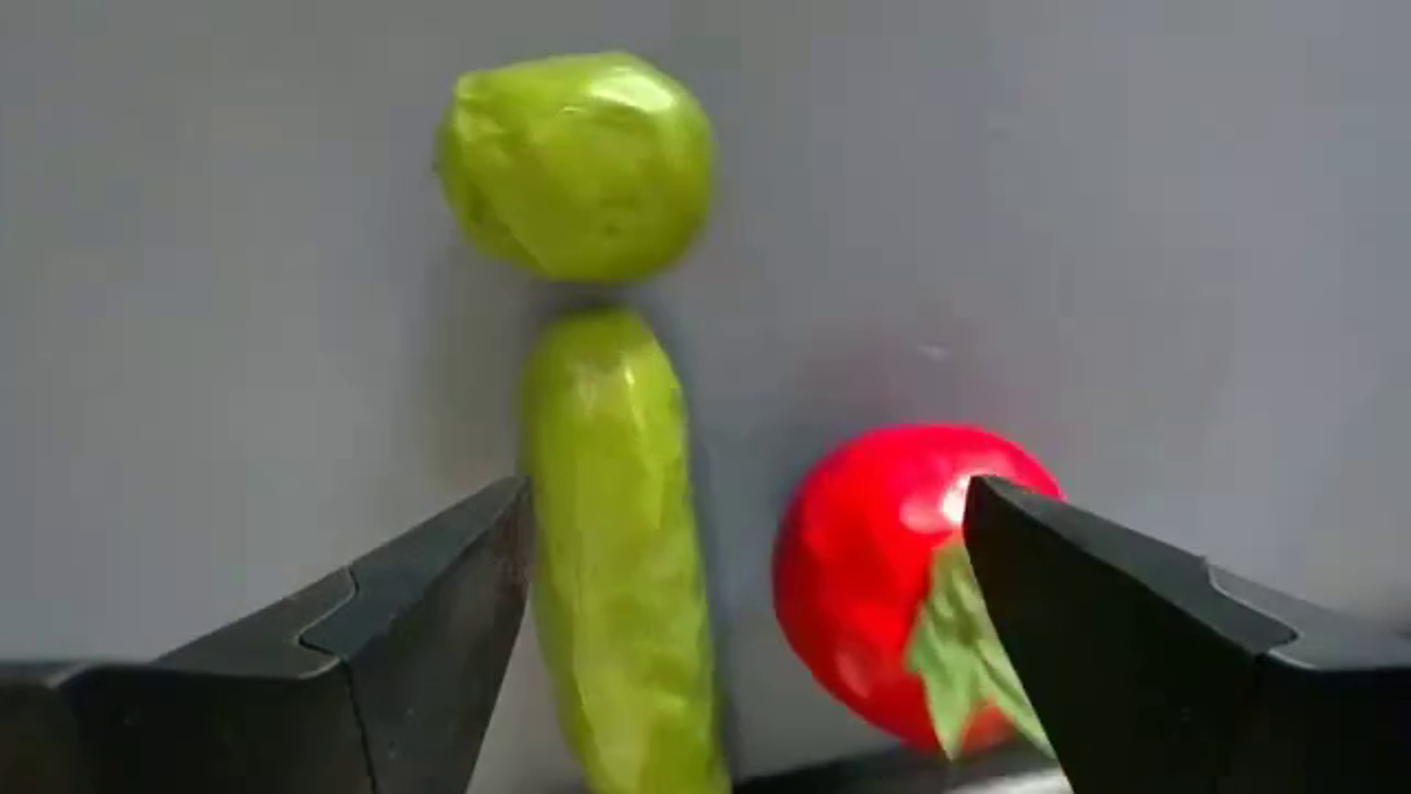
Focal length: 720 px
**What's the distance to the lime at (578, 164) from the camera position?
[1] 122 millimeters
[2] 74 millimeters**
[1]

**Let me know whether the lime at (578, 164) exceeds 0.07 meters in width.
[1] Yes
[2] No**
[2]

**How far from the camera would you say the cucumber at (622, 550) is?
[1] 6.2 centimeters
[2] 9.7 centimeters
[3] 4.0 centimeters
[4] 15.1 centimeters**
[4]

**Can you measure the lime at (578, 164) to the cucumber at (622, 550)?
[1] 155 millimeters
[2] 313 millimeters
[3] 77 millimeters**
[3]

